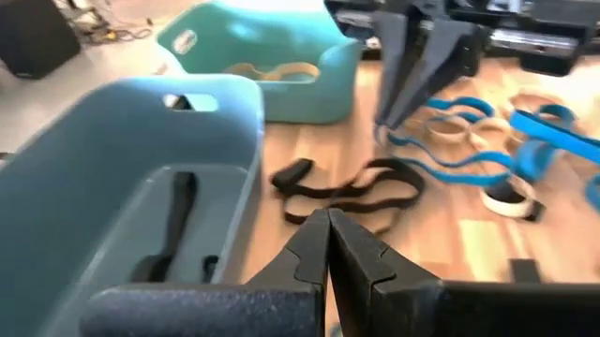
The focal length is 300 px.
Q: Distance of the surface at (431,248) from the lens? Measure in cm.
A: Roughly 28.0 centimeters
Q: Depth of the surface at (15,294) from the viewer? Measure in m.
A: Roughly 0.234 meters
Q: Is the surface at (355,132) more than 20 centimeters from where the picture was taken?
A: Yes
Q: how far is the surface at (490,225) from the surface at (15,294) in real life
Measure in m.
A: Roughly 0.412 meters
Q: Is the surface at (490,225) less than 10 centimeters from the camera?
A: No
